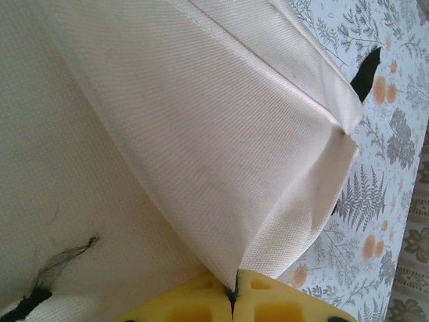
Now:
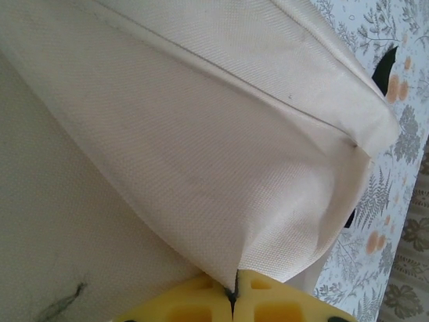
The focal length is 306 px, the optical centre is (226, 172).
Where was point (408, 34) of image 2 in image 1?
[392, 39]
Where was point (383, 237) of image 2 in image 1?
[381, 244]
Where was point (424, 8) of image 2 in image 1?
[407, 16]
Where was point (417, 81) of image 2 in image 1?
[406, 85]
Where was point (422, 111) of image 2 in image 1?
[414, 116]
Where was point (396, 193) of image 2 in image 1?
[392, 198]
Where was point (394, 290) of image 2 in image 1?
[398, 305]
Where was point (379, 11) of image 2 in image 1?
[359, 13]
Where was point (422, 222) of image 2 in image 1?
[423, 231]
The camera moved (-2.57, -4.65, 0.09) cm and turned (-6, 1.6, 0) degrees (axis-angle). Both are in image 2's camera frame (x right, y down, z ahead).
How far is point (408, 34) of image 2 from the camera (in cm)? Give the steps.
Match in image 1: (392, 39)
Lens distortion: small
With the camera's turn undone = (392, 39) rotated by (6, -1.6, 0) degrees = (390, 1)
Disparity in y = 1 - 34 = -33 px
Pixels from centre = 1 - 172 = -171 px
Depth = (focal length * move down - pixels from centre * move ahead) / disparity = (306 * (-4.65) - (-171) * 0.09) / (-33) = (-1422.9 - (-15.39)) / (-33) = -1407.51 / (-33) = 42.7 cm
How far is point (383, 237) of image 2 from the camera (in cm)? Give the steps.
Match in image 1: (381, 244)
Lens distortion: small
With the camera's turn undone = (381, 244) rotated by (6, -1.6, 0) degrees = (368, 210)
Disparity in y = 210 - 237 = -27 px
Pixels from centre = 210 - 172 = 38 px
Depth = (focal length * move down - pixels from centre * move ahead) / disparity = (306 * (-4.65) - 38 * 0.09) / (-27) = (-1422.9 - 3.42) / (-27) = -1426.32 / (-27) = 52.8 cm
